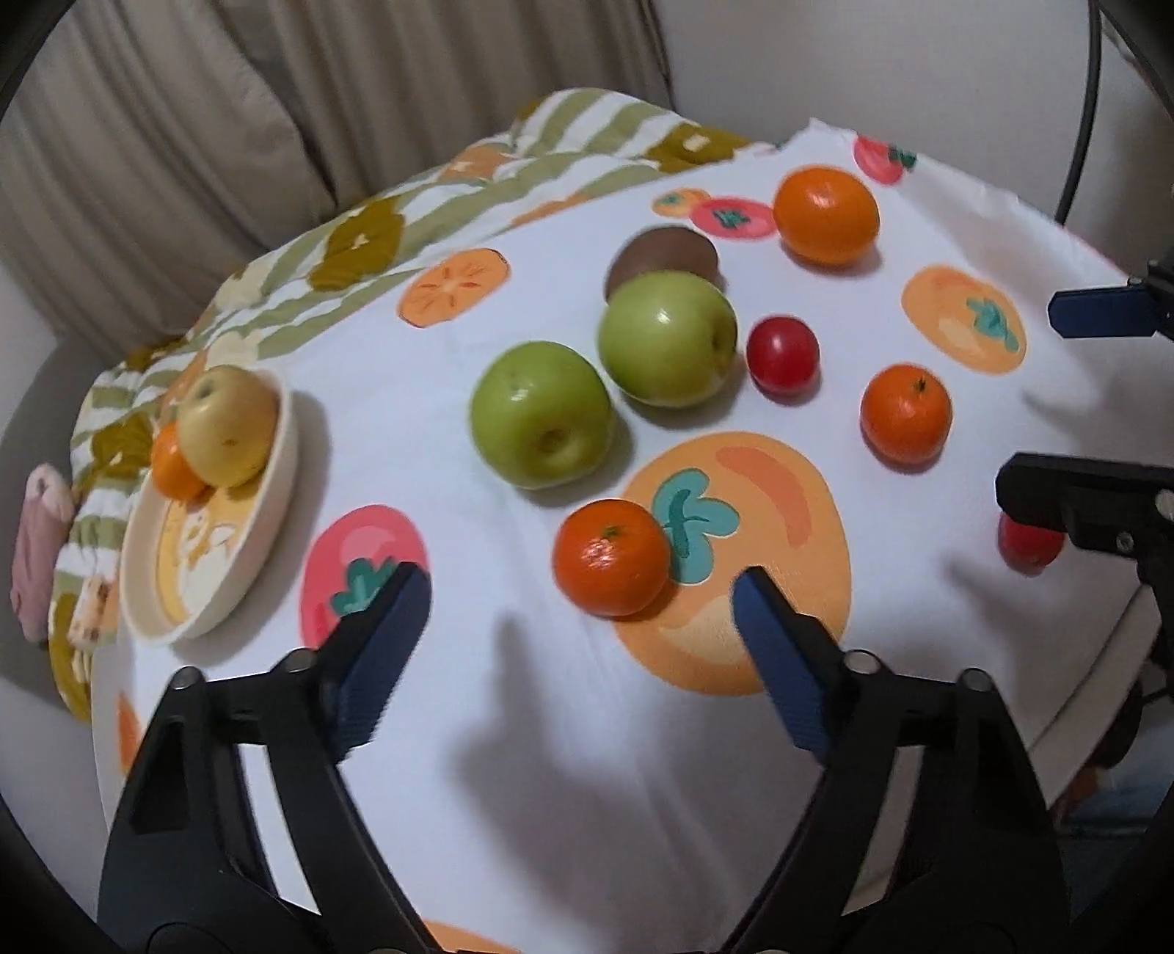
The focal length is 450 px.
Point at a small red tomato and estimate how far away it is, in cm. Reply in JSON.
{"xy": [780, 349], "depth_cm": 16.1}
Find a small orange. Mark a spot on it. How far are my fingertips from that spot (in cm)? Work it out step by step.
Where the fingertips would meet: at (581, 568), depth ≈ 13.1 cm
Small orange: at (613, 551), depth ≈ 12.7 cm
Forward = object depth - fingertip depth = 12.7 - 13.1 = -0.4 cm
Right of the fingertips ≈ 0.9 cm
Down from the fingertips ≈ -0.6 cm
Total distance = sqrt(forward^2 + right^2 + down^2) = sqrt((-0.4)^2 + 0.9^2 + (-0.6)^2) = 1.2 cm
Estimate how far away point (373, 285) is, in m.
0.698
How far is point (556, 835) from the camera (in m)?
0.104
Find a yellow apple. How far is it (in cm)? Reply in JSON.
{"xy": [226, 422], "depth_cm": 19.0}
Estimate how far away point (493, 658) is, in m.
0.144
